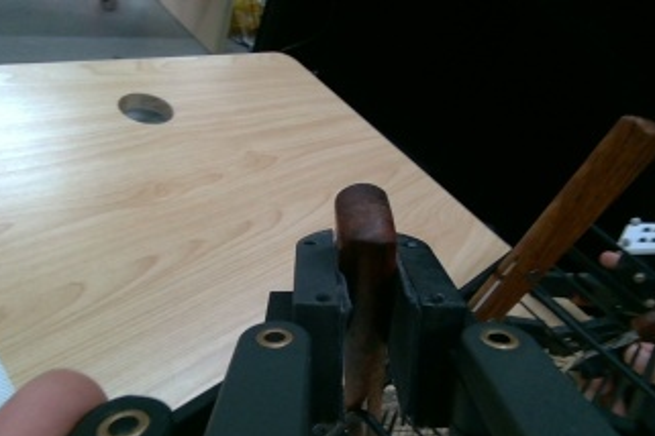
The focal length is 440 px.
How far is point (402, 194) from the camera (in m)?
0.473
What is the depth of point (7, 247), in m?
0.273
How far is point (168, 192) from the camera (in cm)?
35.2
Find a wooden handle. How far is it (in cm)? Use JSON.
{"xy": [633, 141], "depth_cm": 12.8}
